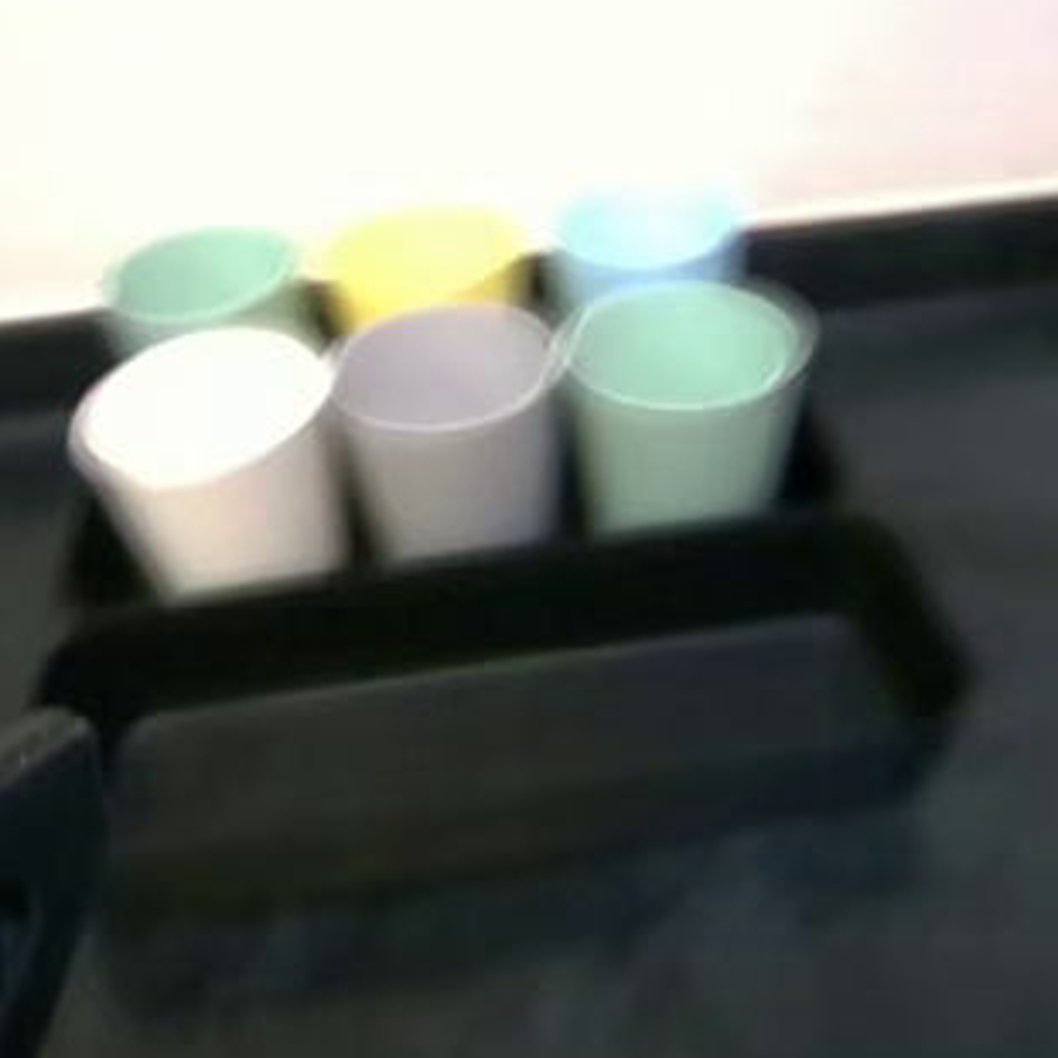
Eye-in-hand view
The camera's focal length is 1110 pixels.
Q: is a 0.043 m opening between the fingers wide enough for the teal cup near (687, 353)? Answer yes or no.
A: no
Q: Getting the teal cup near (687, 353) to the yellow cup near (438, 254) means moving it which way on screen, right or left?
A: left
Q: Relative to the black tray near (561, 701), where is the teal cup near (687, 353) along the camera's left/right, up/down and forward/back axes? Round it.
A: right by 0.04 m / up by 0.11 m / forward by 0.03 m
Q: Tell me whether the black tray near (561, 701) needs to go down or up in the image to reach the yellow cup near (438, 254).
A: up
